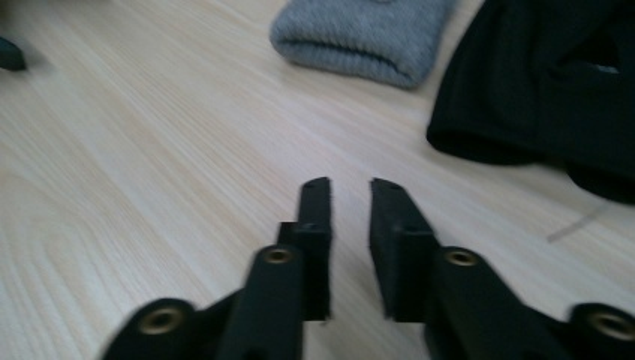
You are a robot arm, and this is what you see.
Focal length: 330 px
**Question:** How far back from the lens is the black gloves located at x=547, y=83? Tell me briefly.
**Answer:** Maybe 5.7 inches.

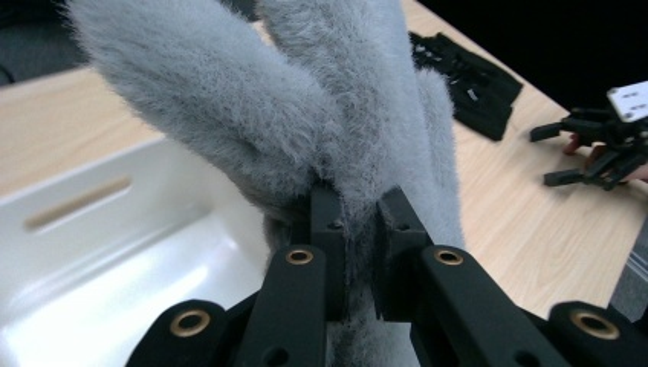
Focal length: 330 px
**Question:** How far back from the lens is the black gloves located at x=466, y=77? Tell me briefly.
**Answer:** Maybe 21.4 inches.

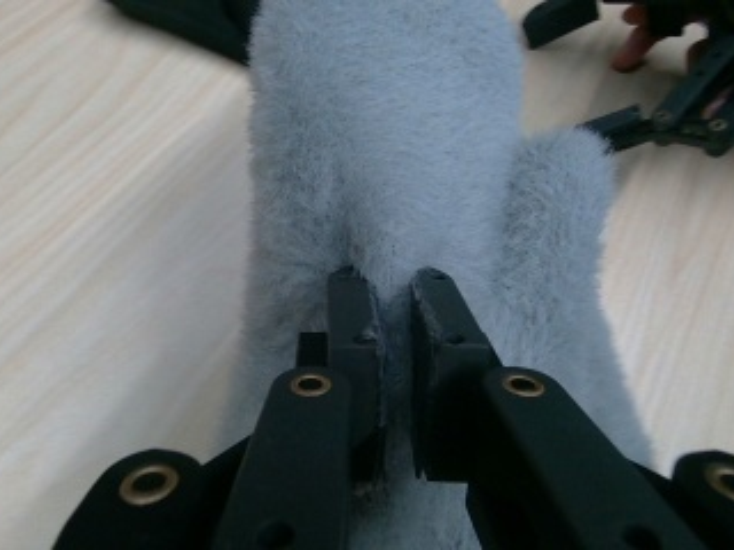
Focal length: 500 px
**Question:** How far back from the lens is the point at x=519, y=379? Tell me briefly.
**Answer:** Maybe 3.0 inches.

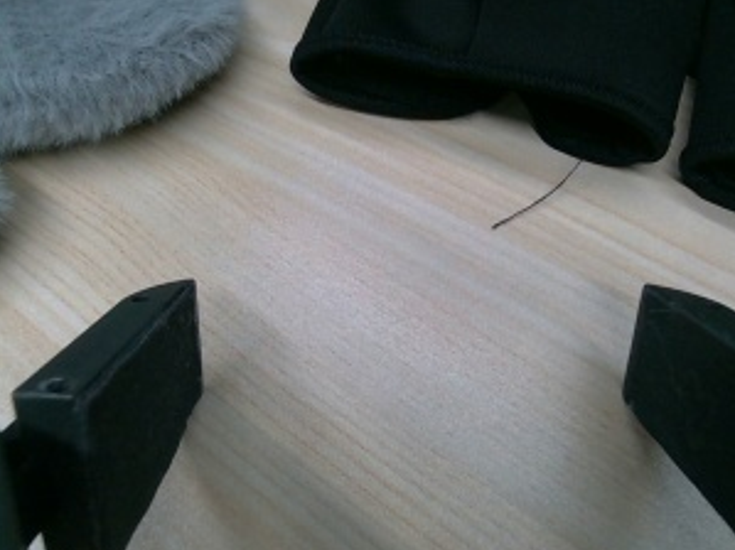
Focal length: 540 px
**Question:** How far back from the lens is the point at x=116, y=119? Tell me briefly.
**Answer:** Maybe 5.1 inches.

